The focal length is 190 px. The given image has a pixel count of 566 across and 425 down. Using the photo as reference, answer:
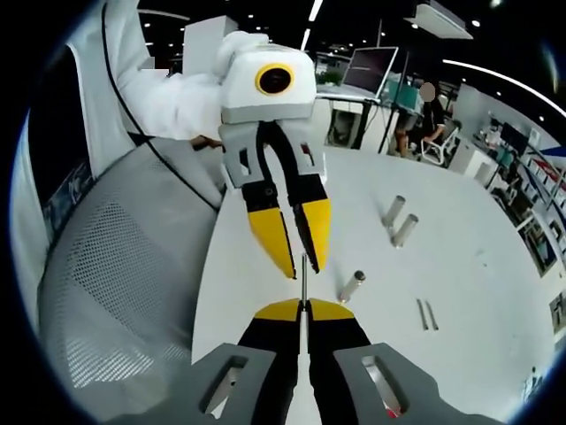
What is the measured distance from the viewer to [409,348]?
0.544 feet

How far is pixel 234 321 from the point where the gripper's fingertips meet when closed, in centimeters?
11.5

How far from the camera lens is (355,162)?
0.504 metres

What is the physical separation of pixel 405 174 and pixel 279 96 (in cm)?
52.6

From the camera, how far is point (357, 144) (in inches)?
34.21

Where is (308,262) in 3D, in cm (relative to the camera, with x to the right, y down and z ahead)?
(1.9, 6.4, 25.8)

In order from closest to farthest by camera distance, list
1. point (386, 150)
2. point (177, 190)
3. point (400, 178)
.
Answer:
1. point (177, 190)
2. point (400, 178)
3. point (386, 150)

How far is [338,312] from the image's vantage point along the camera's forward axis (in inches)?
3.47

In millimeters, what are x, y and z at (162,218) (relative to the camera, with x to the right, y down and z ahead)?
(-194, 2, 225)

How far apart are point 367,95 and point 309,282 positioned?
0.668 m

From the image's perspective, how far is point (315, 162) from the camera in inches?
5.46

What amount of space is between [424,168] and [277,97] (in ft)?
2.245

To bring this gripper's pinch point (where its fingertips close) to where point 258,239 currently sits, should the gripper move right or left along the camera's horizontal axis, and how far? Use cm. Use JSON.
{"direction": "left", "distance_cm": 2.6}

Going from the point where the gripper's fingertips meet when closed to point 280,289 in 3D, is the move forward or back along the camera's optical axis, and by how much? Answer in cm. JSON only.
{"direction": "forward", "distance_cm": 10.1}

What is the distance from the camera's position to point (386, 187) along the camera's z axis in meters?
0.429

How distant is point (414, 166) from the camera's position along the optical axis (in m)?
0.569

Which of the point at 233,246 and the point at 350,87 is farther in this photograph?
the point at 350,87

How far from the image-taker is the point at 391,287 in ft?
0.773

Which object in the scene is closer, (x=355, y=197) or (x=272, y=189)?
(x=272, y=189)

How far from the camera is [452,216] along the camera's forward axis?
0.381 m

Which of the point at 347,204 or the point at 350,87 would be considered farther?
the point at 350,87

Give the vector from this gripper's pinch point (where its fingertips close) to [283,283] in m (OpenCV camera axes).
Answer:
(-0.019, 0.025, 0.107)

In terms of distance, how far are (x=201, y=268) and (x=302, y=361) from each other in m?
0.208

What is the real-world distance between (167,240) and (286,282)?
185 mm

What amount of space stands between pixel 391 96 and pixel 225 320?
6.870 ft

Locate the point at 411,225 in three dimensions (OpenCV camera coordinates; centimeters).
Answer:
(18.5, 1.4, 25.6)

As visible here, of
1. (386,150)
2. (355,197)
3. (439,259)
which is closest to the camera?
(439,259)
